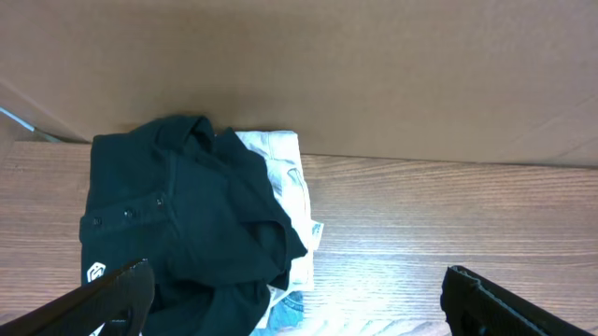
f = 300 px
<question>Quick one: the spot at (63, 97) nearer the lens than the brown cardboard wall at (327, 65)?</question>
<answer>no</answer>
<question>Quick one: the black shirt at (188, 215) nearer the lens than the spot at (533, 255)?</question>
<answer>yes</answer>
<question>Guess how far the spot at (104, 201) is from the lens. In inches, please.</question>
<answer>12.8 in</answer>
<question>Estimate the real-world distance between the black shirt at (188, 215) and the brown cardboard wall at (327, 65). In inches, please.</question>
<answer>8.1 in</answer>
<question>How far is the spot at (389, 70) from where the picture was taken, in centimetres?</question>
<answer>31.1 cm</answer>
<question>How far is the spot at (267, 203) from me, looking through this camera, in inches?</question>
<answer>13.6 in</answer>
